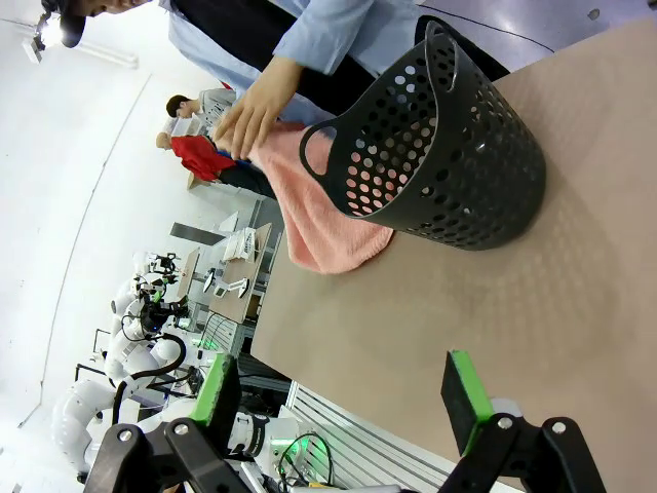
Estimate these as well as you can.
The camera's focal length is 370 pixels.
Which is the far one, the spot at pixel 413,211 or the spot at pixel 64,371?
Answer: The spot at pixel 64,371
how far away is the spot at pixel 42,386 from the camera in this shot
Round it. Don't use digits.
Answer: Two hundred sixty centimetres
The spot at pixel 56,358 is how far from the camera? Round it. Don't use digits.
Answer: Two hundred seventy-two centimetres
